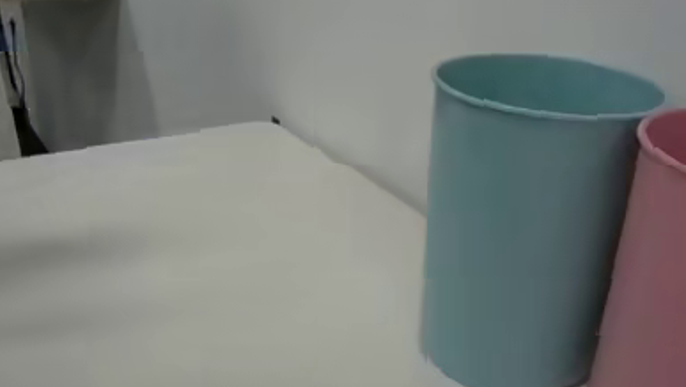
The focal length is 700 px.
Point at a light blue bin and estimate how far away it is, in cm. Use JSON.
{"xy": [527, 185], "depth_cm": 43.8}
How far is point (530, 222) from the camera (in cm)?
45.1
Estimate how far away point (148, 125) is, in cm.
162.8
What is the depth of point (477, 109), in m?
0.43
